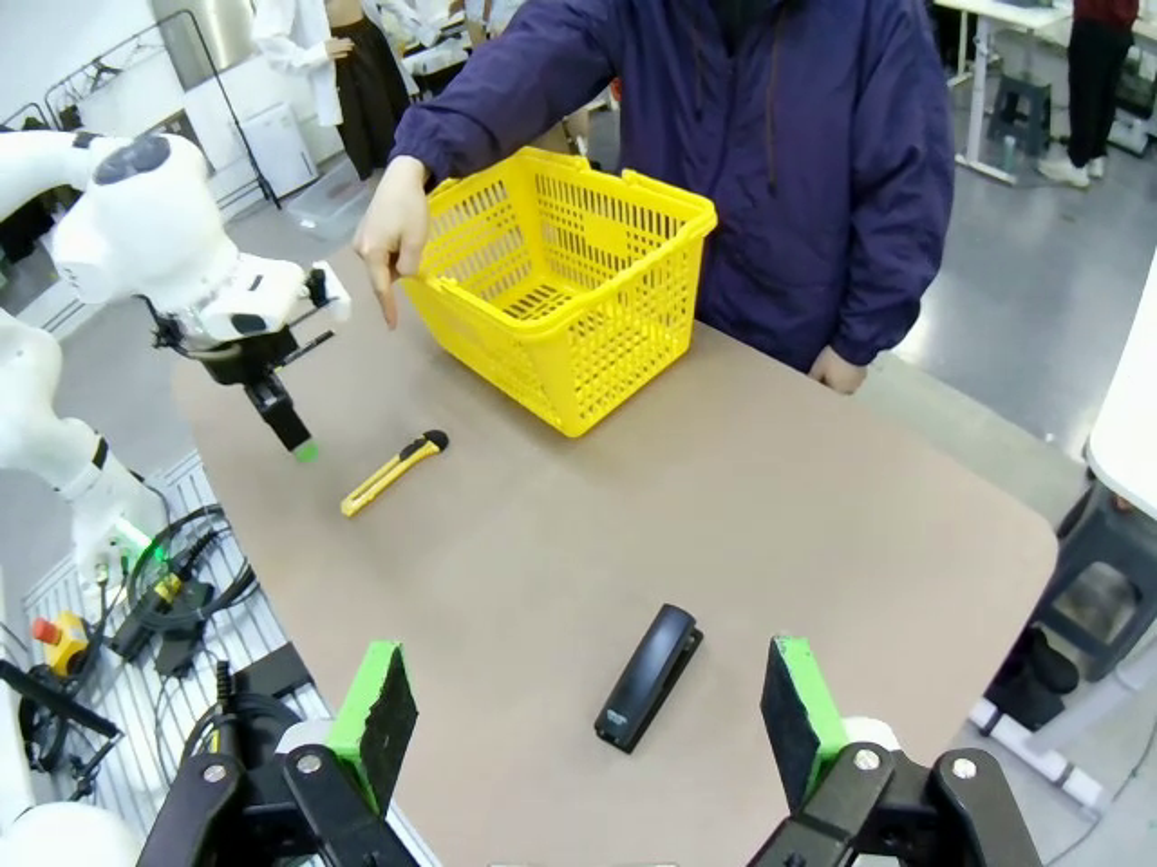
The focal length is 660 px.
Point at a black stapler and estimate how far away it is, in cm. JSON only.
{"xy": [651, 674], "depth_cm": 47.1}
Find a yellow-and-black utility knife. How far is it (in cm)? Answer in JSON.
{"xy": [395, 474], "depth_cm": 71.3}
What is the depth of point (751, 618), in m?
0.534
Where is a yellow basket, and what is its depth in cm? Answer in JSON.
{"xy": [550, 271], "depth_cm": 90.0}
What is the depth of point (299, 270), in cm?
50.9
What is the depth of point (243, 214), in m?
3.774
